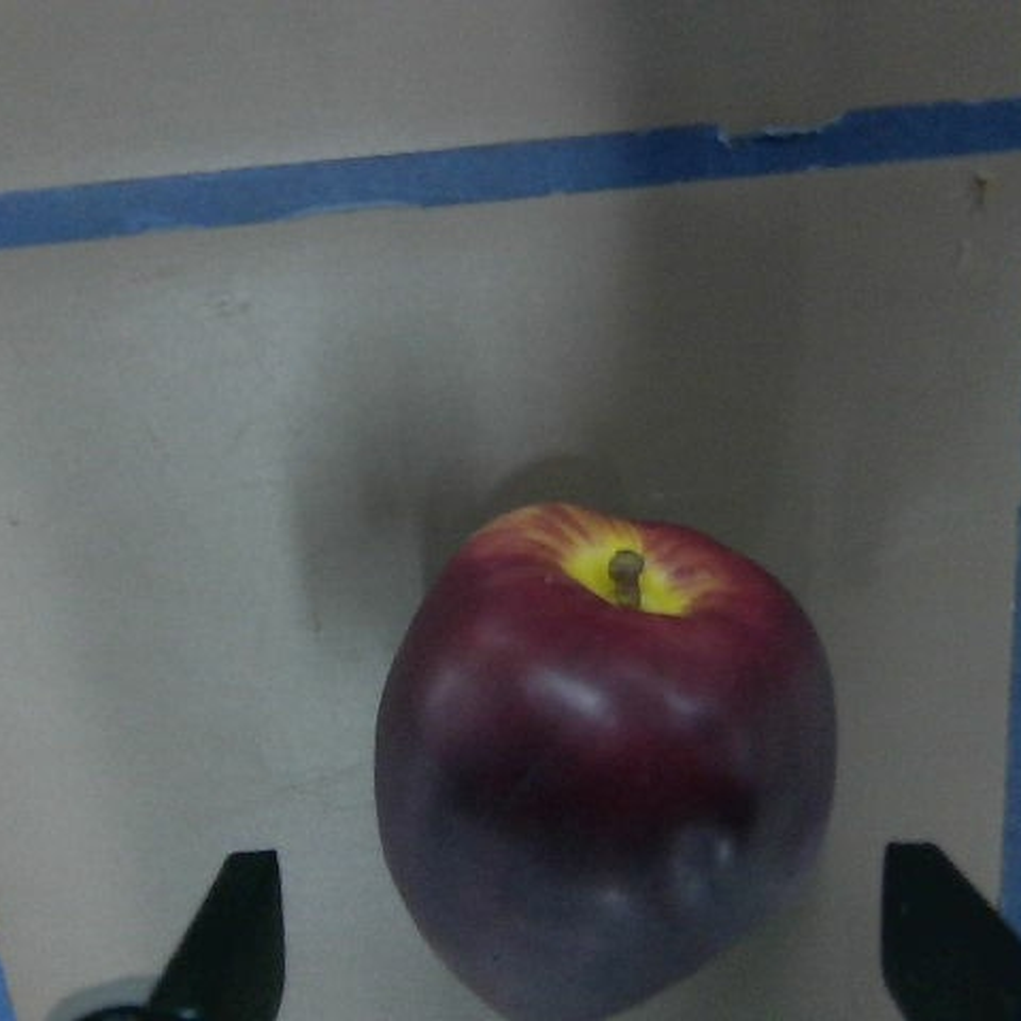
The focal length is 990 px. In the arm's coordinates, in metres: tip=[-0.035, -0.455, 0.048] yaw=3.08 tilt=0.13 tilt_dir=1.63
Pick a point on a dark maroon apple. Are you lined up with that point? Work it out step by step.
Dark maroon apple: pixel (605, 732)
Going straight down, the gripper lands at: (575, 868)
Gap right in the image ~ 0.003 m
Gap up in the image ~ 0.030 m
Image right, in the arm's axes = (cos(yaw), sin(yaw)) = (cos(3.08), sin(3.08)) = (-0.998, 0.062)
Image up, in the arm's axes = (-sin(yaw), cos(yaw)) = (-0.062, -0.998)
Move = gap right * image right + gap up * image up = 0.003 * (-0.998, 0.062) + 0.030 * (-0.062, -0.998) = (-0.005, -0.030) m
Target = tip + move = (-0.035, -0.455) + (-0.005, -0.030) = (-0.040, -0.485) m
Length of the move = sqrt((-0.005)**2 + (-0.030)**2) = 0.030 m
Lined up (within 0.02 m)? 0.030 >= 0.02, so no
